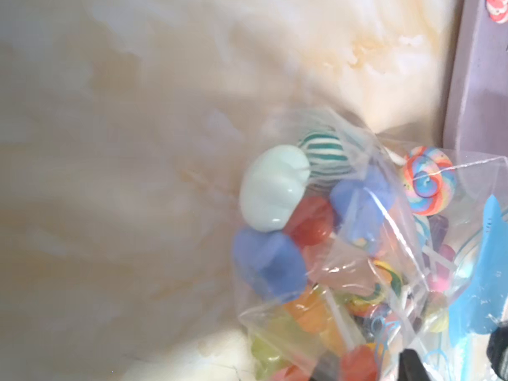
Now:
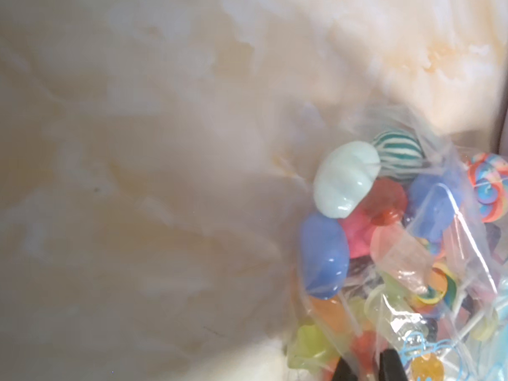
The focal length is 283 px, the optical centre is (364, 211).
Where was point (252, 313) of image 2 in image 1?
[181, 334]
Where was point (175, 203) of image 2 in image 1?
[67, 233]
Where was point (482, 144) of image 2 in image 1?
[424, 136]
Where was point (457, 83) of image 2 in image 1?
[390, 77]
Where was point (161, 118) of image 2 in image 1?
[32, 143]
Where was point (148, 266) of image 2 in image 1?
[44, 302]
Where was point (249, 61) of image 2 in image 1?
[136, 72]
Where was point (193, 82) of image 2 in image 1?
[68, 101]
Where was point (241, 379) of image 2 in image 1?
out of view
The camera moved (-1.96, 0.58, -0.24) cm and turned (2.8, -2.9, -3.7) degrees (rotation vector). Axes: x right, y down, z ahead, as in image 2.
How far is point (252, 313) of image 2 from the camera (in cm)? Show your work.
Match in image 1: (181, 334)
Lens distortion: small, but non-square pixels can throw off triangulation
Depth by eye ~ 9.5 cm
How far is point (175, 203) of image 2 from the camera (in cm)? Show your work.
Match in image 1: (67, 233)
Lens distortion: small
Without the rotation = (67, 233) rotated by (-2.8, 2.9, 3.7) degrees = (94, 228)
Disparity in x = 94 - 175 = -81 px
Pixels from centre = 94 - 364 = -270 px
Depth = (focal length * move right - pixels from centre * move ahead) / disparity = (283 * (-1.96) - (-270) * (-0.24)) / (-81) = (-554.68 - 64.8) / (-81) = -619.48 / (-81) = 7.6 cm
